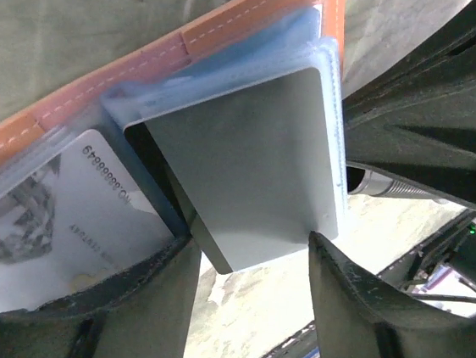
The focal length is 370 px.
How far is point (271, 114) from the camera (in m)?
0.105
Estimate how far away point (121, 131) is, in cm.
10.0
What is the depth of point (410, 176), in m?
0.147
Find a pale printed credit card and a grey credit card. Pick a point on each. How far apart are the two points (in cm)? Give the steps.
Pale printed credit card: pixel (72, 226), depth ≈ 10.4 cm
Grey credit card: pixel (242, 143), depth ≈ 11.0 cm
Offset in the image plane ≈ 5.4 cm
Depth offset = 11.0 - 10.4 = 0.6 cm
Straight-line distance = √(offset in the image plane² + depth offset²) = √(5.4² + 0.6²) = 5.4 cm
